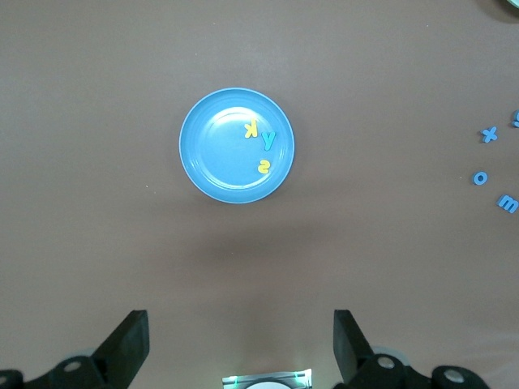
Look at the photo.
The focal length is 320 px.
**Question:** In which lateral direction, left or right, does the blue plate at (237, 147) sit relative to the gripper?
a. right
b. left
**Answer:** b. left

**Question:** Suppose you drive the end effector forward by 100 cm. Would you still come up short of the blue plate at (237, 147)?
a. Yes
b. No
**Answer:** b. No

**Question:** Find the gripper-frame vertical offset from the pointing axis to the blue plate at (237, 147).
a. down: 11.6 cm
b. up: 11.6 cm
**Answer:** b. up: 11.6 cm

